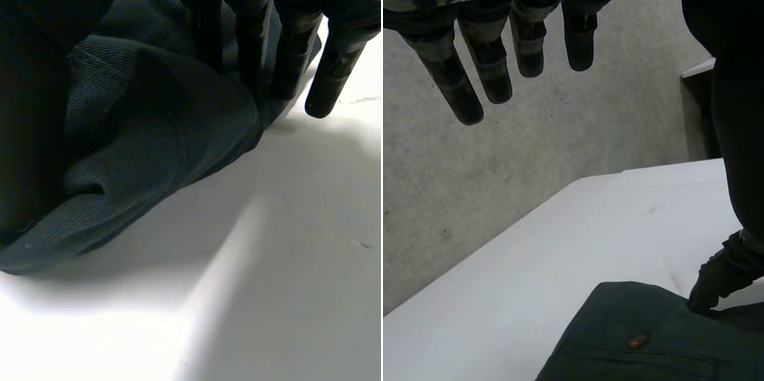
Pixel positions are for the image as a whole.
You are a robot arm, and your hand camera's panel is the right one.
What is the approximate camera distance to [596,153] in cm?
107.8

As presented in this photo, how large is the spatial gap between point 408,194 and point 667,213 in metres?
0.508

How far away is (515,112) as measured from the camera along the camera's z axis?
843mm

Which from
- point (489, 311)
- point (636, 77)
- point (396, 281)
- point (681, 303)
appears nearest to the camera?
point (681, 303)

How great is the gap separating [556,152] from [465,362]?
0.654 metres

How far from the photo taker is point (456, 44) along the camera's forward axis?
73.2cm

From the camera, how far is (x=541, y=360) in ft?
1.102

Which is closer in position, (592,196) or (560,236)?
(560,236)

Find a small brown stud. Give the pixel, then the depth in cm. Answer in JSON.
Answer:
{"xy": [637, 343], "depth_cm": 29.2}

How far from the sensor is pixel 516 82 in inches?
33.43

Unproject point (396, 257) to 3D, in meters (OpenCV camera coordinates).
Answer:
(-0.342, 0.131, 0.621)

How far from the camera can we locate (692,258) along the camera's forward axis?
39.8cm

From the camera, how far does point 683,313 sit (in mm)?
300

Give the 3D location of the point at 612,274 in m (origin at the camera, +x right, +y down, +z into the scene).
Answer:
(0.055, 0.118, 0.431)

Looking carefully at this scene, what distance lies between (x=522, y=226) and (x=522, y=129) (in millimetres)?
269

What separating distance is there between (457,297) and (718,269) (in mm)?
448

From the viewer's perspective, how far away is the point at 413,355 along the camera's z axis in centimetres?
43.8

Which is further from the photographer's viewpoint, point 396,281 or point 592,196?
point 592,196
